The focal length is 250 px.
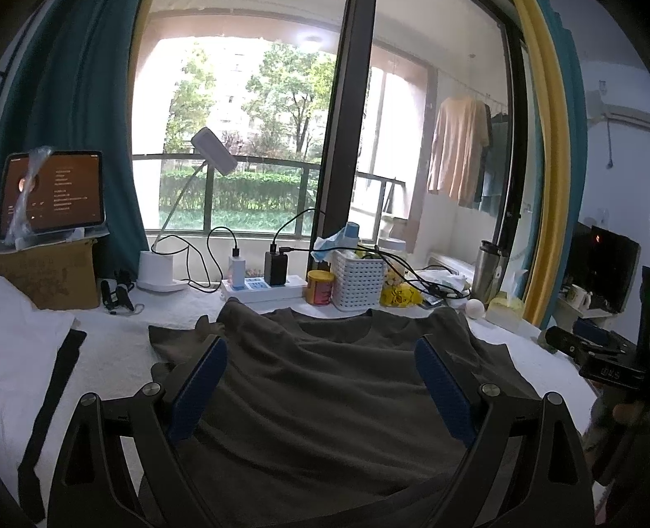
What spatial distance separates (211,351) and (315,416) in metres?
0.201

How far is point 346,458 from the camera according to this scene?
0.192 metres

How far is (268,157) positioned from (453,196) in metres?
1.344

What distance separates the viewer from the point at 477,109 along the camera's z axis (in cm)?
115.0

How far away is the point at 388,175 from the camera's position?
223.5cm

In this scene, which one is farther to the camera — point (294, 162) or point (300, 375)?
point (294, 162)

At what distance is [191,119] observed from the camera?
1516 mm

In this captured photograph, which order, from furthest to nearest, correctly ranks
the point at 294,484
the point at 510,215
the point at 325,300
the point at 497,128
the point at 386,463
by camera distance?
the point at 497,128 → the point at 510,215 → the point at 325,300 → the point at 386,463 → the point at 294,484

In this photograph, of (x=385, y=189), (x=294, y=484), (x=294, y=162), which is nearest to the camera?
(x=294, y=484)

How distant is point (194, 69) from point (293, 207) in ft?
4.795

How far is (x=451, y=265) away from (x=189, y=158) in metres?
2.297

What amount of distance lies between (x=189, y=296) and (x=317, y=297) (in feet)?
0.854

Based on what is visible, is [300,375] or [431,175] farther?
[431,175]

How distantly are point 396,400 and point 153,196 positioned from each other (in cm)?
200.3

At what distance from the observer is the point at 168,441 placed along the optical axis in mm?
47

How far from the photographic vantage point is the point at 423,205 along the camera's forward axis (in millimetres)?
2151

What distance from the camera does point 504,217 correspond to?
2.798 ft

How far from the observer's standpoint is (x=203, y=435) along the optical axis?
0.613ft

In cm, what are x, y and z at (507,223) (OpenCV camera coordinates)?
(75.8, -16.9, 85.6)

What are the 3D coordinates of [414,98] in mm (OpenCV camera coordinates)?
(824, -1522, 1880)

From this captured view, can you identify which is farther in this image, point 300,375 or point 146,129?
point 146,129

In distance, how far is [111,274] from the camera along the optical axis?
16.10 inches

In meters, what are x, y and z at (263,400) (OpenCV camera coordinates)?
(-0.069, 0.152, 0.250)
